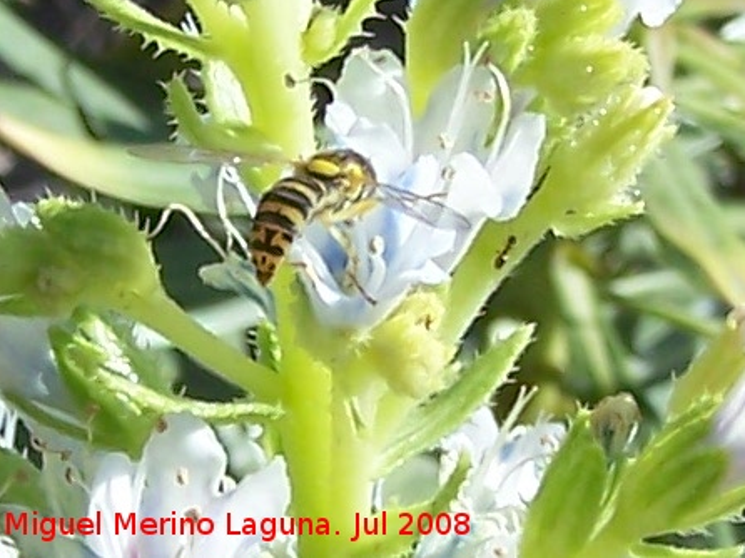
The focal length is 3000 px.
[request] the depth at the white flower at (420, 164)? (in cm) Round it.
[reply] 13 cm or so.
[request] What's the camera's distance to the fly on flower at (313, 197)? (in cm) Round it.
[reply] It's about 13 cm away.
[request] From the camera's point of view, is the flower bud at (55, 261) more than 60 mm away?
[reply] Yep
